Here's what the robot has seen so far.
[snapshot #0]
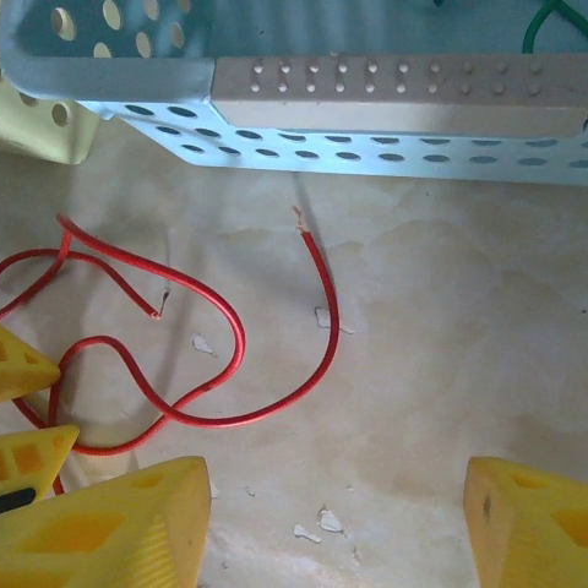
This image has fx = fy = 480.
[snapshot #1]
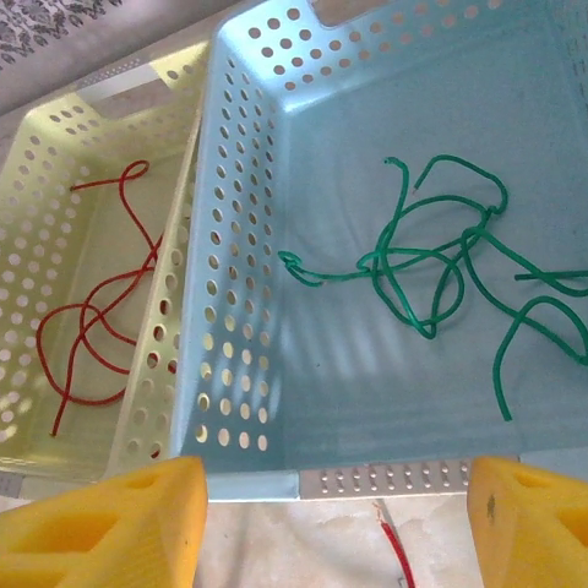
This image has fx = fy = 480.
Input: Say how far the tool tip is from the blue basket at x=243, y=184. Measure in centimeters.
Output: 24.1
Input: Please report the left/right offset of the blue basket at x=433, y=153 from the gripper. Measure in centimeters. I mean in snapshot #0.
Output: right by 3.0
